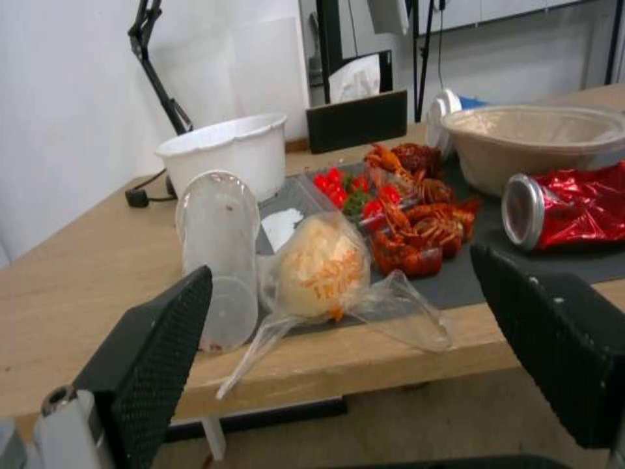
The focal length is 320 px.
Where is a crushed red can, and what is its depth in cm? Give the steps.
Location: (560, 207)
Endpoints: (561, 170), (569, 244)
Size in the image = sqrt((569 - 561)**2 + (244 - 170)**2) = 74 px
Real size ~ 6.5 cm
Depth = focal length * real size / size in the image = 320 * 6.5 / 74 = 28.1 cm
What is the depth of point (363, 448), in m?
1.02
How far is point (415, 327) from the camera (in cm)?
24.2
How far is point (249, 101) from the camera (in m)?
0.78
